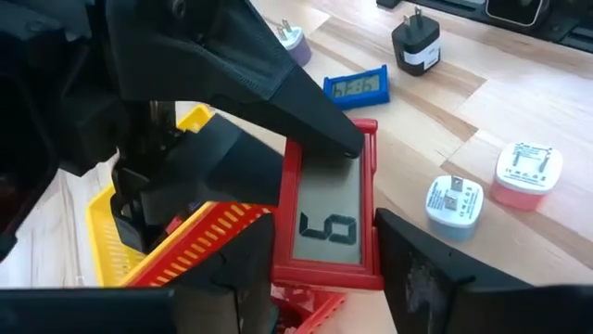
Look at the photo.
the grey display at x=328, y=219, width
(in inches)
0.8 in
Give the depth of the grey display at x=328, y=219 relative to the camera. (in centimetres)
10.0 cm
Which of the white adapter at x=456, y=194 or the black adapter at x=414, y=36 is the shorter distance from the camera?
The white adapter
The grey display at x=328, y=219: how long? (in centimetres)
3.6 cm
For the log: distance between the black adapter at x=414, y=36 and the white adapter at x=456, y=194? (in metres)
0.148 m
